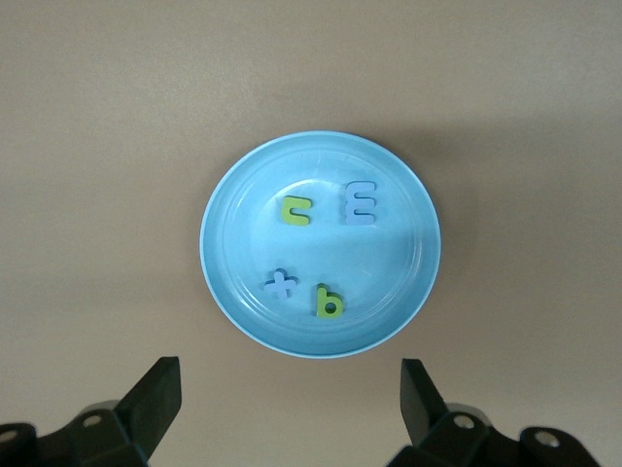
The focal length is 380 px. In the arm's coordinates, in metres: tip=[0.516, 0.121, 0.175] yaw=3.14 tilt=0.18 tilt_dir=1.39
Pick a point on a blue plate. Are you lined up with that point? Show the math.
Blue plate: pixel (321, 240)
Going straight down, the gripper lands at: (308, 255)
Offset right in the picture ≈ 0.012 m
Offset up in the picture ≈ 0.013 m
Picture right, in the arm's axes = (cos(yaw), sin(yaw)) = (cos(3.14), sin(3.14)) = (-1.000, 0.002)
Picture up, in the arm's axes = (-sin(yaw), cos(yaw)) = (-0.002, -1.000)
Move = offset right × picture right + offset up × picture up = 0.012 × (-1.000, 0.002) + 0.013 × (-0.002, -1.000) = (-0.012, -0.013) m
New position = tip + move = (0.516, 0.121) + (-0.012, -0.013) = (0.504, 0.108) m
Length of the move = √((-0.012)² + (-0.013)²) = 0.018 m
Lined up (within 0.02 m)? 0.018 < 0.02, so yes
